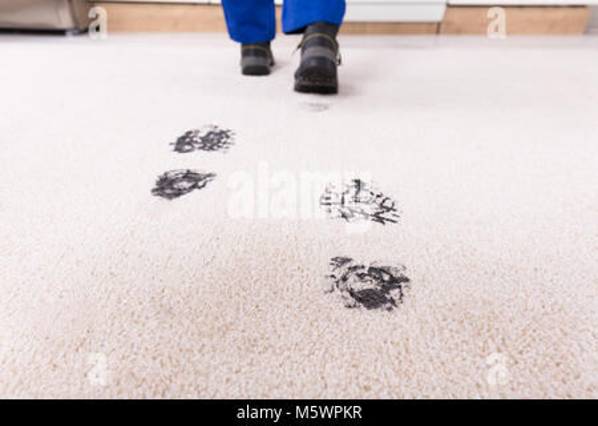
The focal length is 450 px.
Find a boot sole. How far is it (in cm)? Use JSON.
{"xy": [316, 84], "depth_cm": 99.0}
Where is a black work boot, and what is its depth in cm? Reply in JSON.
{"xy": [318, 60], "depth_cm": 97.7}
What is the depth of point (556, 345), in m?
0.479
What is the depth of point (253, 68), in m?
1.126
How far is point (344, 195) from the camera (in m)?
0.654
